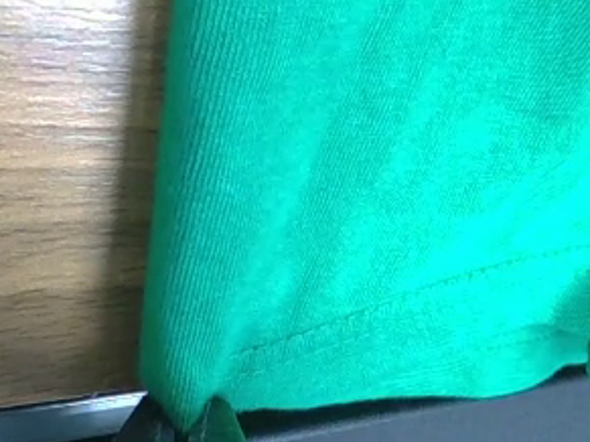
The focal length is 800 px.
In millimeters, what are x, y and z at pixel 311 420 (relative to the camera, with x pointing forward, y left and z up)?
(173, -4, -44)

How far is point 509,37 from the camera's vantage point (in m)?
0.127

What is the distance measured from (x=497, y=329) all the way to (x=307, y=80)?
0.267ft

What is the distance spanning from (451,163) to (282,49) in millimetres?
43

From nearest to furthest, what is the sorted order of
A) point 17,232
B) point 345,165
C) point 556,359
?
1. point 17,232
2. point 345,165
3. point 556,359

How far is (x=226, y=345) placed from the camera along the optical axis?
0.127 metres

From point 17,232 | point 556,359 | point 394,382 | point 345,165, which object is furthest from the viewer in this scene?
point 556,359

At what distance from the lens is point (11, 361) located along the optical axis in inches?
4.56

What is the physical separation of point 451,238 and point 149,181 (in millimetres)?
60

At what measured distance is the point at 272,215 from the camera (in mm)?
120

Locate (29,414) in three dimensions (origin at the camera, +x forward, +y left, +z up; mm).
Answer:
(131, 46, -33)

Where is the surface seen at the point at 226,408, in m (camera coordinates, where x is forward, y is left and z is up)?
(0.131, 0.012, -0.032)

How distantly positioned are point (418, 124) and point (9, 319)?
0.224ft

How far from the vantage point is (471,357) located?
17.0cm

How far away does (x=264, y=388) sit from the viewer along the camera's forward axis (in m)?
0.146

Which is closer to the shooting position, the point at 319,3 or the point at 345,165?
the point at 319,3

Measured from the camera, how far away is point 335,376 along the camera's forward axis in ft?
0.500

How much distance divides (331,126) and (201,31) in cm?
2.8

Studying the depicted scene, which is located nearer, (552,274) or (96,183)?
(96,183)

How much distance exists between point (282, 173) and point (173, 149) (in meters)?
0.018

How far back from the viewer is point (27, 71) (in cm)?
9.2

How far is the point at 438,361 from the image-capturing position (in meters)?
0.165
